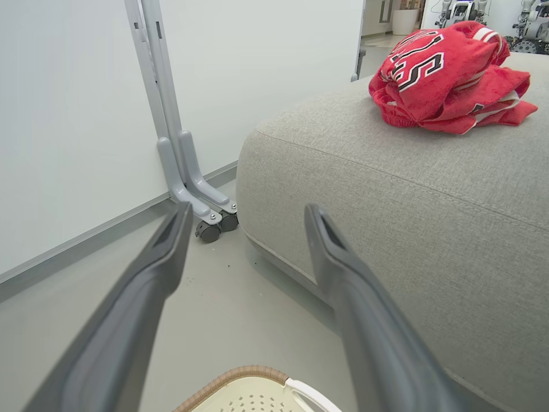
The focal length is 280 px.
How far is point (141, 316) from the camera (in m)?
0.066
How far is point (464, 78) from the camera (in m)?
0.291
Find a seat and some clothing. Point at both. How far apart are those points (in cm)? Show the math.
Seat: pixel (418, 217), depth ≈ 30.5 cm
Clothing: pixel (446, 75), depth ≈ 29.4 cm
Offset across the image ≈ 15.7 cm
Depth offset = 30.5 - 29.4 = 1.1 cm
Total distance = √(offset across the image² + depth offset²) = √(15.7² + 1.1²) = 15.7 cm
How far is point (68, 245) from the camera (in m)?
0.659
